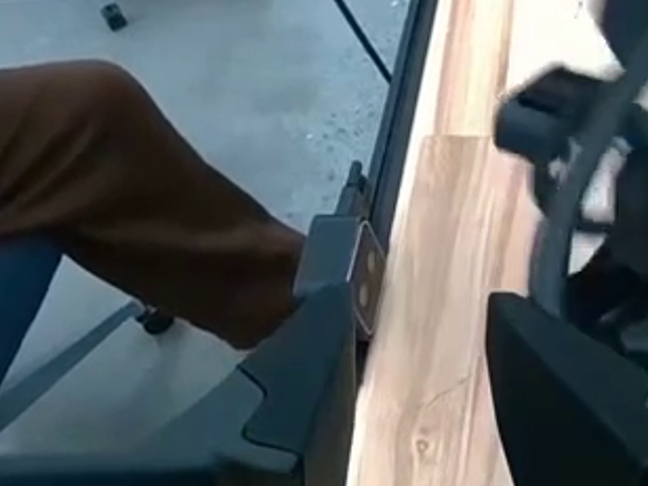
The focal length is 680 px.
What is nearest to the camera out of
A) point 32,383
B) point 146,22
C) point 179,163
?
point 179,163

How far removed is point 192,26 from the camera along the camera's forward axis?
172.1 cm

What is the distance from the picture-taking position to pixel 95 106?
779 millimetres

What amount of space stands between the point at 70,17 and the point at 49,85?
126.4 cm

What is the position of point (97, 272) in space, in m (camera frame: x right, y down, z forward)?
(-0.282, 0.036, 0.872)

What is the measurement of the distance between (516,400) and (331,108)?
4.527 feet

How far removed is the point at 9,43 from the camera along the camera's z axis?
188.5 cm

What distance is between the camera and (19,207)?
768 mm

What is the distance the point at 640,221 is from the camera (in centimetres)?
19.1

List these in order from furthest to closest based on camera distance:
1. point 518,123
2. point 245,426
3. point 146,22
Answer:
point 146,22 > point 518,123 > point 245,426

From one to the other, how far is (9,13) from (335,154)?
1222 millimetres

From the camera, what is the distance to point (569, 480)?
75mm

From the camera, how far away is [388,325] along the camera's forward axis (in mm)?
339

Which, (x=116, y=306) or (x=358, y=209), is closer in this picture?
(x=358, y=209)

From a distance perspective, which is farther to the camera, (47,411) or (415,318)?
(47,411)

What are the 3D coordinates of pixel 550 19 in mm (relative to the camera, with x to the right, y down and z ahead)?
(148, -146, 428)

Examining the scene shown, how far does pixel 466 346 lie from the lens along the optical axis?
323mm

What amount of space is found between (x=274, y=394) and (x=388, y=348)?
0.267 meters

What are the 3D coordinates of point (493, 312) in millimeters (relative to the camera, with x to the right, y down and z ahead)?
(25, 10, 101)

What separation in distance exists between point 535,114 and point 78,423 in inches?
43.44

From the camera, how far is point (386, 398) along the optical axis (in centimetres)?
31.9

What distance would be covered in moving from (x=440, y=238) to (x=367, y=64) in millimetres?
1191

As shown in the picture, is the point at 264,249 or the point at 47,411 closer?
the point at 264,249
